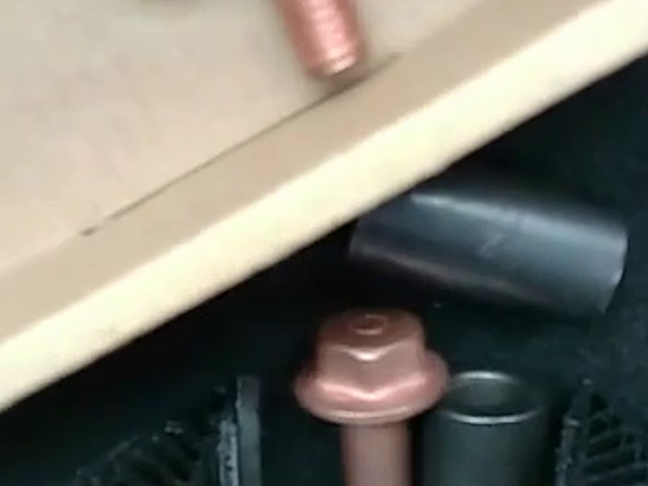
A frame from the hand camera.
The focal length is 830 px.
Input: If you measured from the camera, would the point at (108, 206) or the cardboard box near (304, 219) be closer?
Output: the cardboard box near (304, 219)
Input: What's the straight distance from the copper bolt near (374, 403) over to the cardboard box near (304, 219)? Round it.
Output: 3 centimetres
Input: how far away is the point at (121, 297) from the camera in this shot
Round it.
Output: 8 centimetres
